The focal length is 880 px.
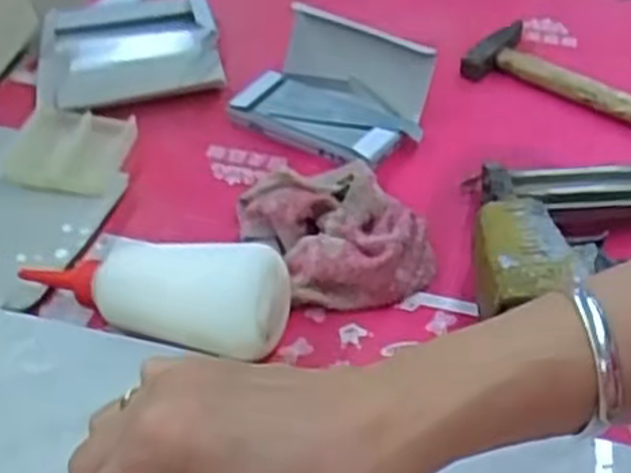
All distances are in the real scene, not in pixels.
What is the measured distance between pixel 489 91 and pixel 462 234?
14.3 cm

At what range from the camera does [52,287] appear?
1.833ft

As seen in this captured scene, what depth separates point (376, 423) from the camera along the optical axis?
0.291 meters

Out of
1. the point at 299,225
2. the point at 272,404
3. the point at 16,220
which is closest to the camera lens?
the point at 272,404

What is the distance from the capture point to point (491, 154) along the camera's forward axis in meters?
0.654

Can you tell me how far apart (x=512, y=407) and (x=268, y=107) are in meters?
0.418

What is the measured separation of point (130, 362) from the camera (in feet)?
1.633

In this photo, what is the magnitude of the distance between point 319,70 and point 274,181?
15.7 cm

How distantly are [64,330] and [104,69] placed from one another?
0.939ft

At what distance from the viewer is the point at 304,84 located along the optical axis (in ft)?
2.271

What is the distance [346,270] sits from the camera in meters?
0.523

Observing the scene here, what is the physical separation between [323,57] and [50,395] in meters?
0.342

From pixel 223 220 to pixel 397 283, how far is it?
13.7 cm

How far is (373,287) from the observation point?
20.65 inches

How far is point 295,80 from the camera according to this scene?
69.5cm

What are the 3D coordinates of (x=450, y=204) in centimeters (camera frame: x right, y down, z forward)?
(9.5, -2.2, 61.1)

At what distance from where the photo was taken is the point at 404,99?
69.7cm

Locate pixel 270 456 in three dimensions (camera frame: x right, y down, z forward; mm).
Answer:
(-14, 71, 285)

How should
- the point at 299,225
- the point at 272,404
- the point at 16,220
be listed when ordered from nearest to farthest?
1. the point at 272,404
2. the point at 299,225
3. the point at 16,220

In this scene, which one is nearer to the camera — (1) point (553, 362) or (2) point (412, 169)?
(1) point (553, 362)

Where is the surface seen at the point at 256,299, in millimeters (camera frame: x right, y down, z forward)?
(-31, 35, 493)

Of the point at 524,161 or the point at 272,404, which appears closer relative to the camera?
the point at 272,404
